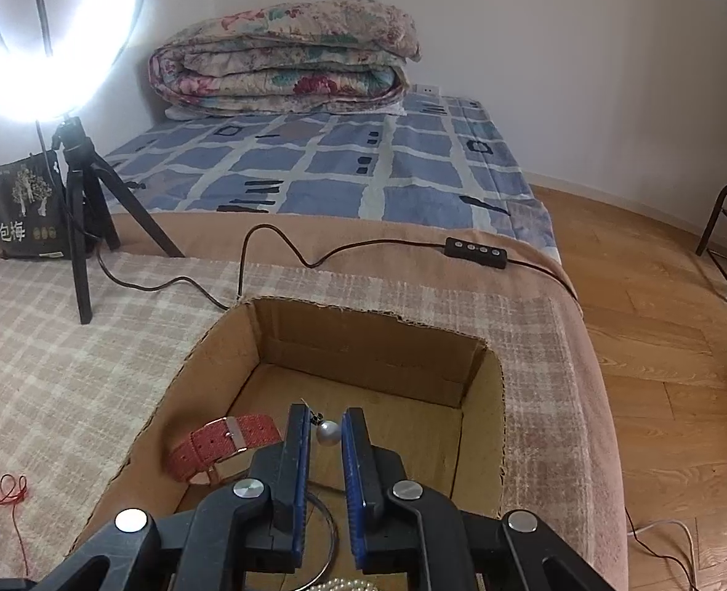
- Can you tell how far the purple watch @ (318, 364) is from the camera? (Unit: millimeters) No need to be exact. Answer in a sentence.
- I don't see any purple watch in this image.
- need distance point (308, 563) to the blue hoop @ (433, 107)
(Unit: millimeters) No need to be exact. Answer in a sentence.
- I can't spot any blue hoop.
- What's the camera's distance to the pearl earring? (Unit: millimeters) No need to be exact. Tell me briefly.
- 132 mm or so.
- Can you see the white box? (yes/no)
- no
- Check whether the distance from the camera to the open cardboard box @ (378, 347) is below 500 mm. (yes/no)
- yes
